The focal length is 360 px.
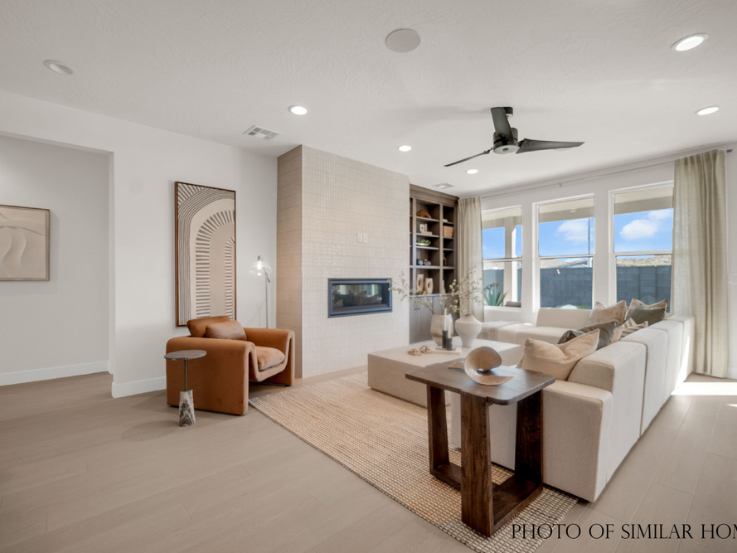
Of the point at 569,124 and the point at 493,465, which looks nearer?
the point at 493,465

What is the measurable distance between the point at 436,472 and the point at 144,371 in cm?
319

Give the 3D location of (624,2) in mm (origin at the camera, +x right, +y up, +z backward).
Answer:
(1408, 1510, -2003)

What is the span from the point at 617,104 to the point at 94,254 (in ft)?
19.5

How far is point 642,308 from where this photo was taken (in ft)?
13.8

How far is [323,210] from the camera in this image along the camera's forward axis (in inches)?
176

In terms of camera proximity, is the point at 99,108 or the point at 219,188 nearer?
the point at 99,108

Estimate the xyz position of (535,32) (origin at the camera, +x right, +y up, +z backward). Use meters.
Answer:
(1.04, 1.52, -2.26)

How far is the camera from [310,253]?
4355 millimetres

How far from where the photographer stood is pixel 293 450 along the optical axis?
8.16 feet

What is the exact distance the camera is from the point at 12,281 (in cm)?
400

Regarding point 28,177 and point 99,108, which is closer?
point 99,108

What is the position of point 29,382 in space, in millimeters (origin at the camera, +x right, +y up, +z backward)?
(-3828, -1198, -4051)

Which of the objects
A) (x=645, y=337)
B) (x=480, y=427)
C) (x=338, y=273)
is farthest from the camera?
(x=338, y=273)

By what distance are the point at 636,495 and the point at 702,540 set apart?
339mm

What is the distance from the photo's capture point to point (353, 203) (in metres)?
4.79

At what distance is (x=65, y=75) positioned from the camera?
2752mm

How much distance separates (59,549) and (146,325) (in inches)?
97.6

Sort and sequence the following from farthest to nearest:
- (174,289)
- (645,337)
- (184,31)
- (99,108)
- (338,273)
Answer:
1. (338,273)
2. (174,289)
3. (99,108)
4. (645,337)
5. (184,31)

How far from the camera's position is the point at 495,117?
3217 mm

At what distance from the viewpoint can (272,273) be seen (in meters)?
4.69

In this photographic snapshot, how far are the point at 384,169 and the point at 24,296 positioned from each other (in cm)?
462

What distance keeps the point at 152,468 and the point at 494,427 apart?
83.9 inches
